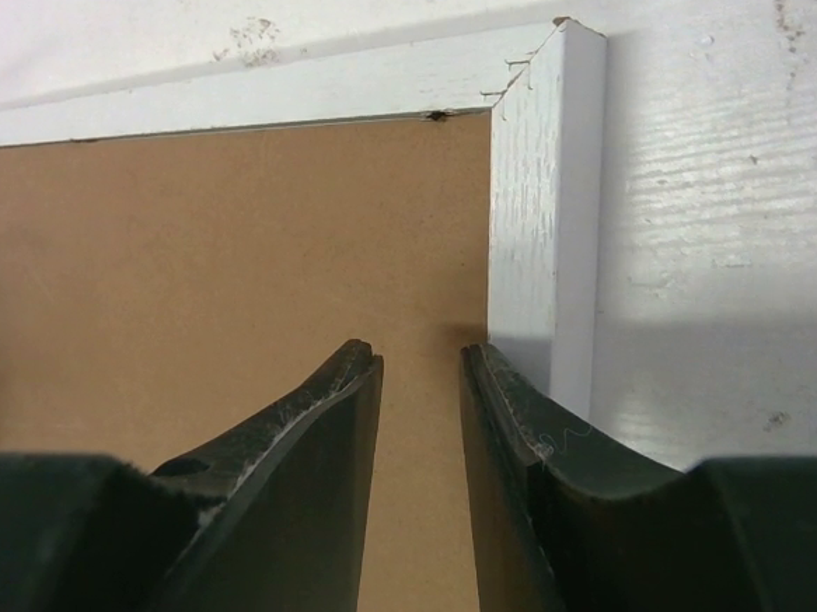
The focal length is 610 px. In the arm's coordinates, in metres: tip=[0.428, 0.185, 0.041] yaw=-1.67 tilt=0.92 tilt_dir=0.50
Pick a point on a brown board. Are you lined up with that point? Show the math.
Brown board: pixel (161, 268)
Where the gripper would land, going straight down: (455, 341)
Gap right in the picture ~ -0.133 m
Gap up in the picture ~ 0.009 m
Picture right, in the arm's axes = (cos(yaw), sin(yaw)) = (cos(-1.67), sin(-1.67)) = (-0.099, -0.995)
Picture up, in the arm's axes = (-sin(yaw), cos(yaw)) = (0.995, -0.099)
Move = gap right * picture right + gap up * picture up = -0.133 * (-0.099, -0.995) + 0.009 * (0.995, -0.099) = (0.022, 0.131) m
New position = tip + move = (0.428, 0.185) + (0.022, 0.131) = (0.450, 0.316) m
Distance to move = sqrt(0.022**2 + 0.131**2) = 0.133 m
Lined up (within 0.02 m)? 0.133 >= 0.02, so no
